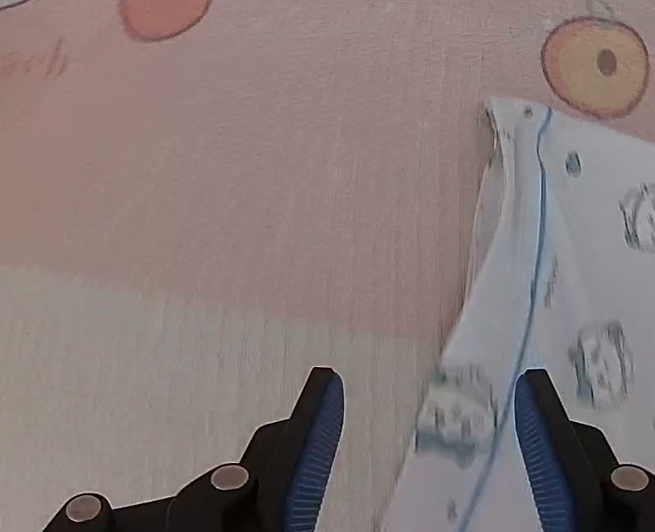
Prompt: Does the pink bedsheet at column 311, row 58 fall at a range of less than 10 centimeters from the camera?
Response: No.

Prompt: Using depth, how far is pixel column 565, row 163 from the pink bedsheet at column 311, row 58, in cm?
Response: 15.0 centimeters.

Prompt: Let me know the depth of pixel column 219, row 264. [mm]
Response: 235 millimeters.

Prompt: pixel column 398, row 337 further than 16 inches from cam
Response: No.

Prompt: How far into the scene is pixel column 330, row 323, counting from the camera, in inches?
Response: 8.7 inches.

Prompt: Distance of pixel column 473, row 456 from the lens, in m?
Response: 0.197 meters.

